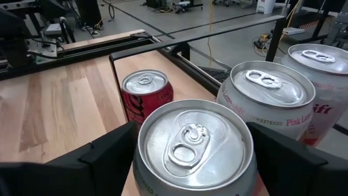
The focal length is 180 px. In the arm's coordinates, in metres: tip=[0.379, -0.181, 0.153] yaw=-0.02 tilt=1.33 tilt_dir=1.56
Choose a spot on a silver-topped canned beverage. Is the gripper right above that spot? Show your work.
Silver-topped canned beverage: at (193, 143)
Where the gripper would land: (193, 128)
Offset right in the image: about -0.002 m
Offset up in the image: about -0.022 m
Image right, in the arm's axes = (cos(yaw), sin(yaw)) = (cos(-0.02), sin(-0.02)) = (1.000, -0.020)
Image up, in the arm's axes = (-sin(yaw), cos(yaw)) = (0.020, 1.000)
Move = offset right * image right + offset up * image up = -0.002 * (1.000, -0.020) + (-0.022) * (0.020, 1.000) = (-0.002, -0.022) m
Target = tip + move = (0.379, -0.181) + (-0.002, -0.022) = (0.377, -0.203) m
Distance to move = sqrt((-0.002)^2 + (-0.022)^2) = 0.022 m
Lined up (within 0.02 m)? 0.022 >= 0.02, so no
